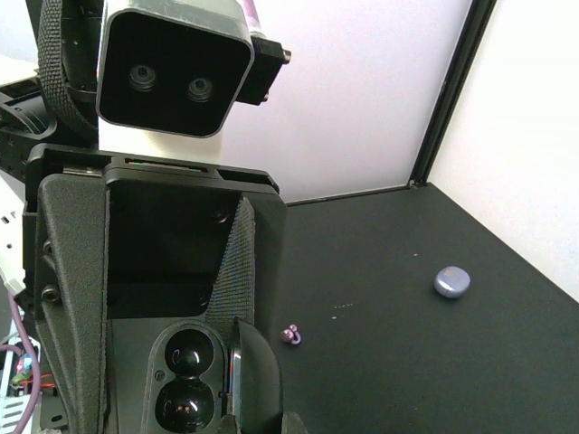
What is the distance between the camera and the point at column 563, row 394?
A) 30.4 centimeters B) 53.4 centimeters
B
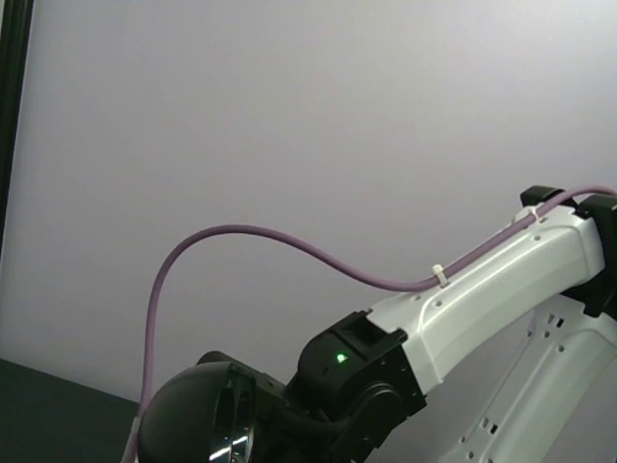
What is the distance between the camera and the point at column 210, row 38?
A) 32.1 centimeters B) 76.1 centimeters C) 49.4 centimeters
B
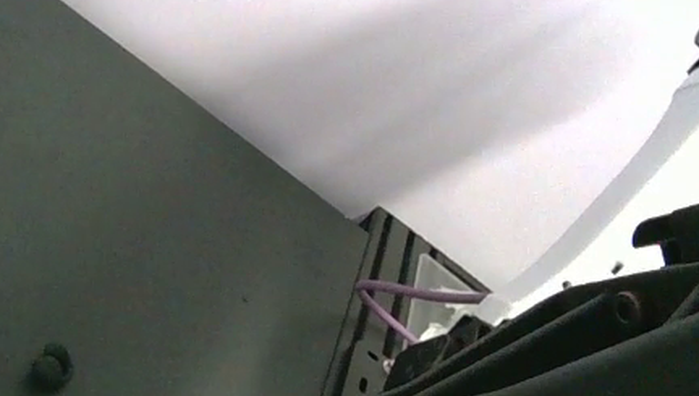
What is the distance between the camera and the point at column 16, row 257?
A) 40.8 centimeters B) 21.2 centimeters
A
